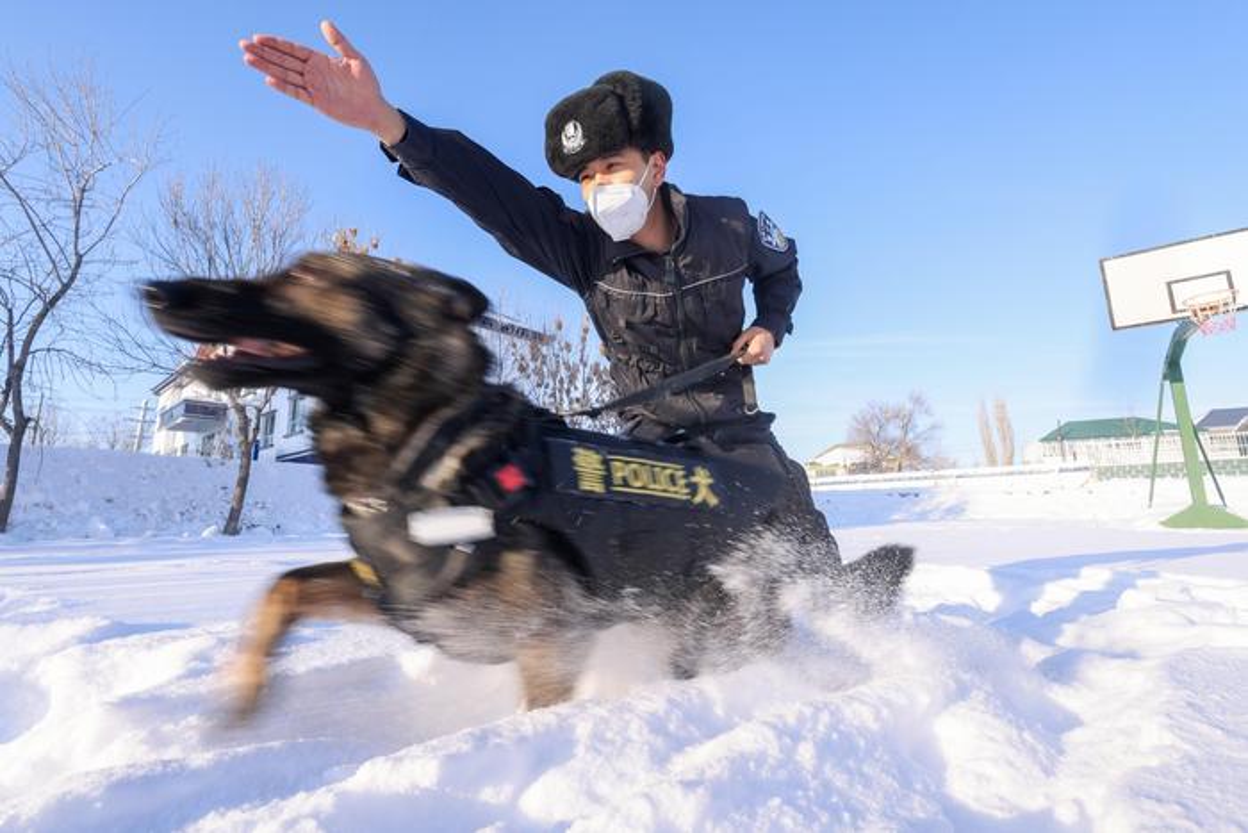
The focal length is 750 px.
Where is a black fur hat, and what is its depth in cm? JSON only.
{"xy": [608, 122], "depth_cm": 148.6}
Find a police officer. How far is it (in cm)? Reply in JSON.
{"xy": [608, 247], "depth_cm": 156.6}
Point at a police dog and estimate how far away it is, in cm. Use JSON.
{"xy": [412, 470], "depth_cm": 106.6}
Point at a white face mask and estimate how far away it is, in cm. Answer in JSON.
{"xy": [621, 207], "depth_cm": 148.6}
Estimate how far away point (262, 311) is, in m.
1.039
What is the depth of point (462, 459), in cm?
107.5
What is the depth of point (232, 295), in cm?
103.2
